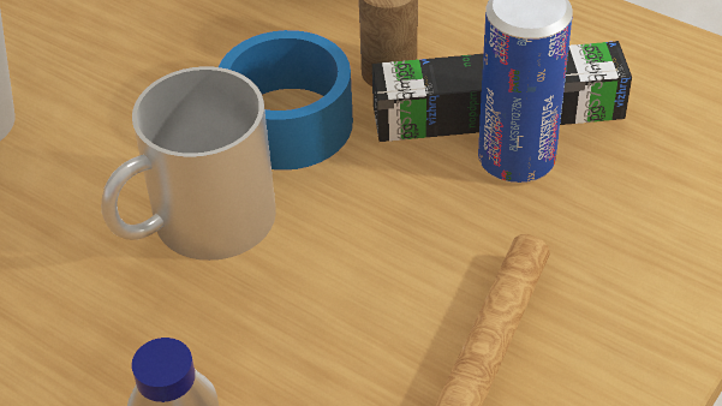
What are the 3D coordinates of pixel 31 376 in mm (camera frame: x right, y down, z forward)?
(-201, 106, 774)

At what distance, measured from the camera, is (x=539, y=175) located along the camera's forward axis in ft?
2.85

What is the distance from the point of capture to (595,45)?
0.91 meters

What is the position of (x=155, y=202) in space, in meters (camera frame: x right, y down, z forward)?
(-0.132, 0.000, 0.816)

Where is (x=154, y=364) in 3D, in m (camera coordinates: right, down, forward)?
(-0.102, 0.080, 0.627)

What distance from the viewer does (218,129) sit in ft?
2.81

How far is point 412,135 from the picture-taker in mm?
903

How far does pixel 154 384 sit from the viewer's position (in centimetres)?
61.9

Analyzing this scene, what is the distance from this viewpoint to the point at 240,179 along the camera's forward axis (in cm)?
79.2

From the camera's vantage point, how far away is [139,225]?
2.686 ft

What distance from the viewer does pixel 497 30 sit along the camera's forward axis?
0.78 metres

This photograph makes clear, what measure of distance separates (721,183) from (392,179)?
0.724ft

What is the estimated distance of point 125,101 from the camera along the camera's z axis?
0.94m
